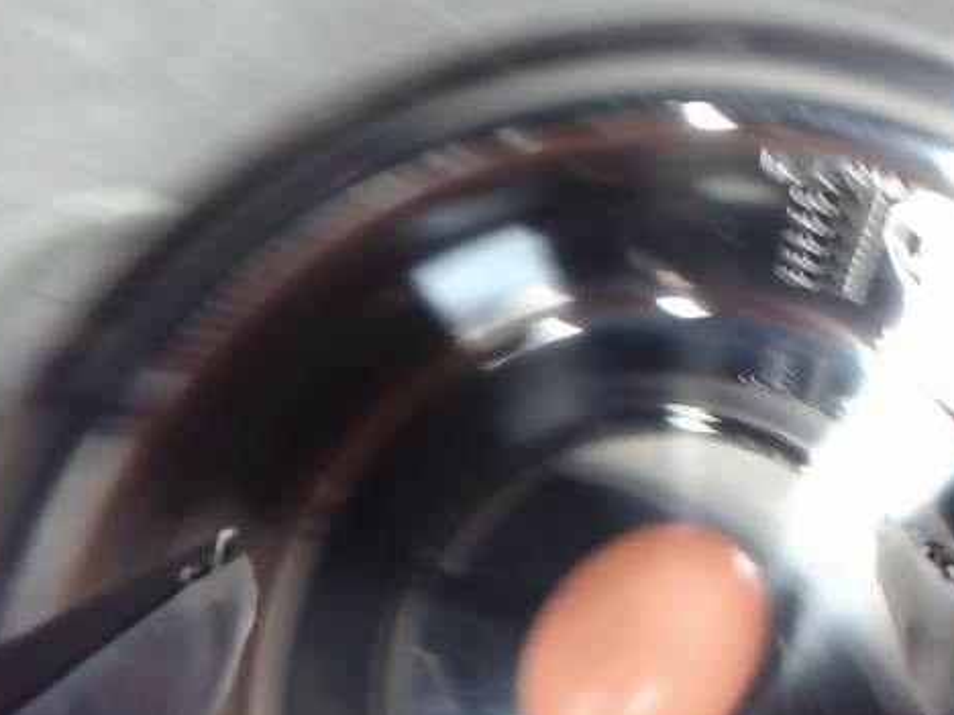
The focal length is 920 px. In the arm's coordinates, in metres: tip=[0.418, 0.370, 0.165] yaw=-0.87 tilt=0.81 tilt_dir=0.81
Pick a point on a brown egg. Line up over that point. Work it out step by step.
Brown egg: pixel (643, 648)
Spot straight below the gripper: (602, 624)
Error right in the picture ≈ 0.008 m
Error up in the picture ≈ -0.004 m
Picture right, in the arm's axes = (cos(yaw), sin(yaw)) = (cos(-0.87), sin(-0.87)) = (0.645, -0.764)
Picture up, in the arm's axes = (-sin(yaw), cos(yaw)) = (0.764, 0.645)
Move = error right × picture right + error up × picture up = 0.008 × (0.645, -0.764) + (-0.004) × (0.764, 0.645) = (0.002, -0.009) m
Goal = tip + move = (0.418, 0.370) + (0.002, -0.009) = (0.420, 0.361) m
Distance to move = √(0.002² + (-0.009)²) = 0.009 m
Lined up before the move (within 0.02 m)? 0.009 < 0.02, so yes
